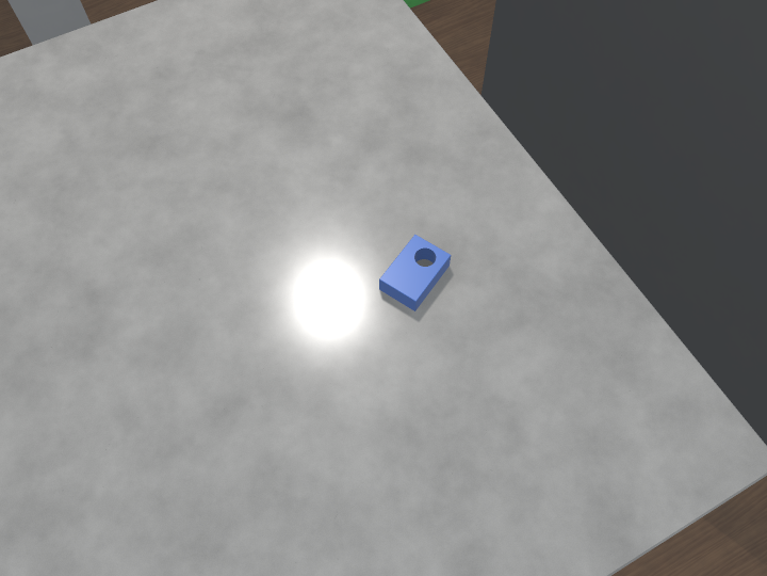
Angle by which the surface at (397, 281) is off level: 0°
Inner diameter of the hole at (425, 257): 0.023 meters
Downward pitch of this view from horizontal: 62°
